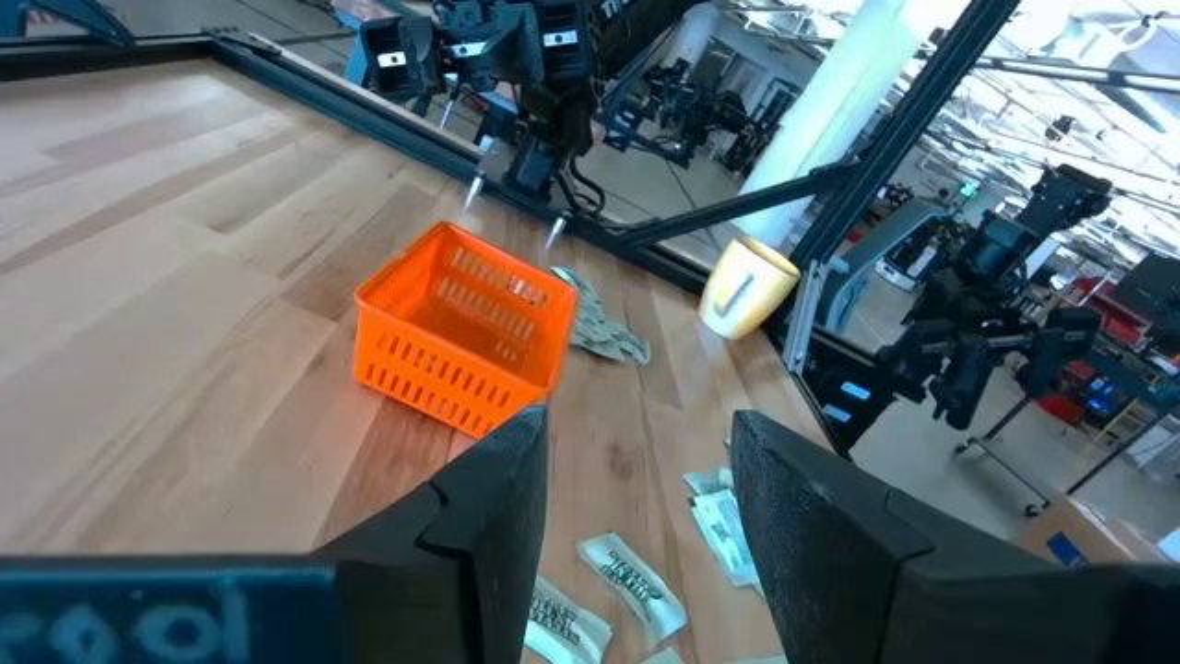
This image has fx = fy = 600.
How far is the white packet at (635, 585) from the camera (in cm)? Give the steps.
True size ≈ 6.0 cm
Edges: (596, 538), (672, 631)
Apparent size = √((672 - 596)² + (631 - 538)²) = 120 px
Depth = focal length × true size / apparent size = 600 × 6.0 / 120 = 30.0 cm
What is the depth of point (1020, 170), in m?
3.40
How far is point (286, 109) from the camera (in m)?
0.62
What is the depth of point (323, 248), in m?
0.43
